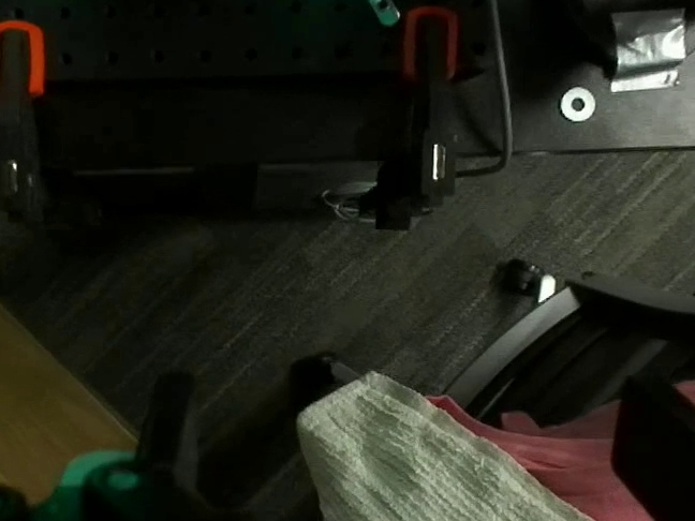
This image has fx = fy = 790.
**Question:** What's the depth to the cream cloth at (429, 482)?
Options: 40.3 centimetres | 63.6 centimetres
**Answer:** 40.3 centimetres

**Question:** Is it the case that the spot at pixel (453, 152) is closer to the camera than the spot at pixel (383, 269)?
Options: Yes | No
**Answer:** Yes

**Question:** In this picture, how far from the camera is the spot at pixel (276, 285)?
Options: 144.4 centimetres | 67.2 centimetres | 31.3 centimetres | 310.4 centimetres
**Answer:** 144.4 centimetres

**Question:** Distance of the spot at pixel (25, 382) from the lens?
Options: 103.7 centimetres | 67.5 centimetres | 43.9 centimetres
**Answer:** 67.5 centimetres

